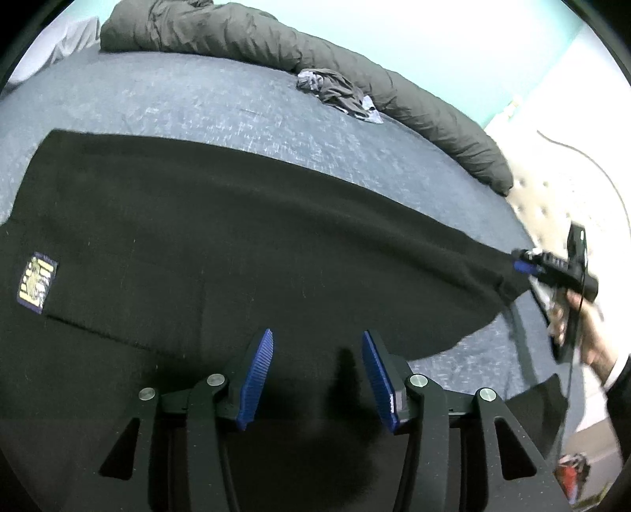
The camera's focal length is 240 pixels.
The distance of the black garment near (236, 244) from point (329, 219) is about 8.3 cm.
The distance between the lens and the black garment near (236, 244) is 15.9 cm.
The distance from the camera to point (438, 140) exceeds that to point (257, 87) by 33.6 cm.
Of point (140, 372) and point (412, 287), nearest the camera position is point (140, 372).
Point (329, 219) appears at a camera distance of 20.3 cm.
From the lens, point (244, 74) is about 39.6 cm away.
